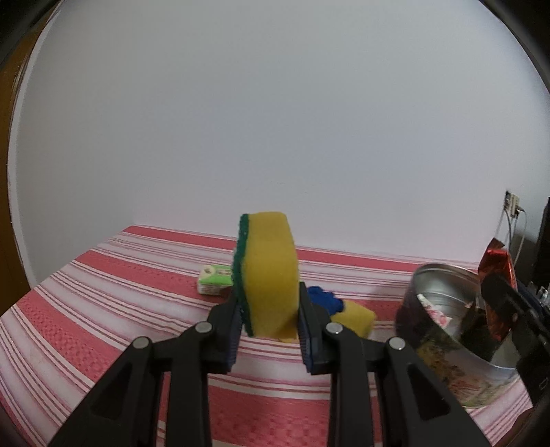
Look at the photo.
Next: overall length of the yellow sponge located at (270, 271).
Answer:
2.7 inches
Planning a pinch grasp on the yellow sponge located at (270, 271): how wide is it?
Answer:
1.2 inches
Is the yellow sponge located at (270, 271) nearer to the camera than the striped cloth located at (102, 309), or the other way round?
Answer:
the yellow sponge
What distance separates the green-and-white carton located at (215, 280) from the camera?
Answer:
10.7 inches
